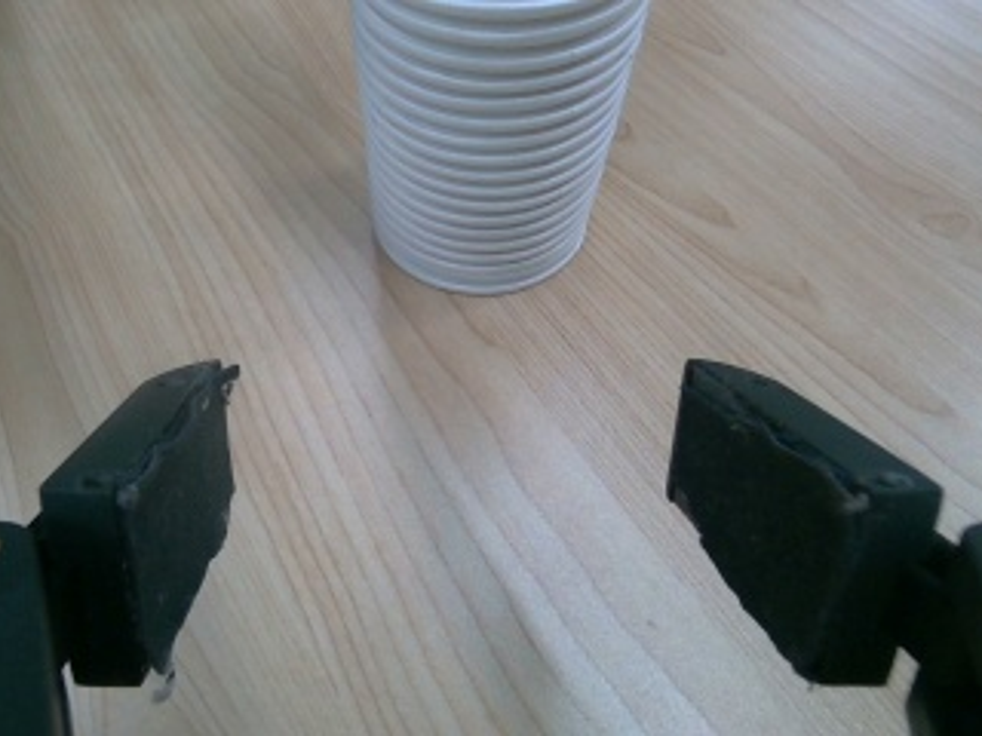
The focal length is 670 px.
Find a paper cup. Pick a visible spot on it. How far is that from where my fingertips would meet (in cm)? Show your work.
Where the fingertips would meet: at (450, 406), depth ~ 11.2 cm
Paper cup: at (492, 75), depth ~ 14.4 cm
Forward = object depth - fingertip depth = 14.4 - 11.2 = 3.2 cm
Right of the fingertips ~ 1.2 cm
Down from the fingertips ~ -7.0 cm
Distance = sqrt(forward**2 + right**2 + down**2) = sqrt(3.2**2 + 1.2**2 + (-7.0)**2) = 7.8 cm
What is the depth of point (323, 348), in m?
0.205
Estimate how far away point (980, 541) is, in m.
0.063
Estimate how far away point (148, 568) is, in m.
0.070
